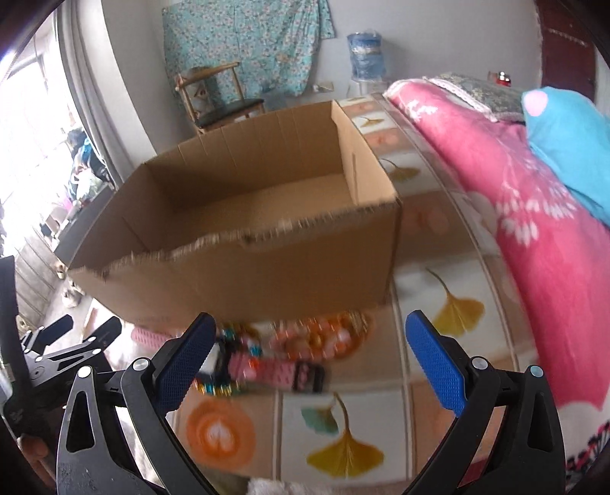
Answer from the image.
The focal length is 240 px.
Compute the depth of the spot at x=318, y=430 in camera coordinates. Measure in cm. Approximately 13.0 cm
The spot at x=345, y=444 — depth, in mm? Approximately 120 mm
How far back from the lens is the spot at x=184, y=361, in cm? Approximately 7.6 cm
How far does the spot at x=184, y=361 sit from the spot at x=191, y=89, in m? Approximately 1.800 m
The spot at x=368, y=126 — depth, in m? Approximately 0.371 m
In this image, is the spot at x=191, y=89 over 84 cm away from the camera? Yes
